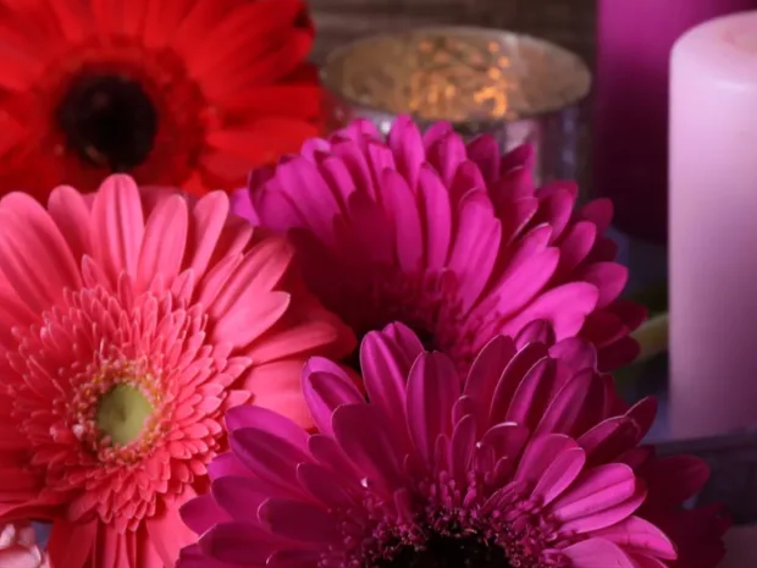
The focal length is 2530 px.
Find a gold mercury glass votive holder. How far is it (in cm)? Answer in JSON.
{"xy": [469, 89], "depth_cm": 81.7}
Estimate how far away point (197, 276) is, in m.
0.601
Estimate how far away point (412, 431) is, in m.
0.572
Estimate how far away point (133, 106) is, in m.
0.776
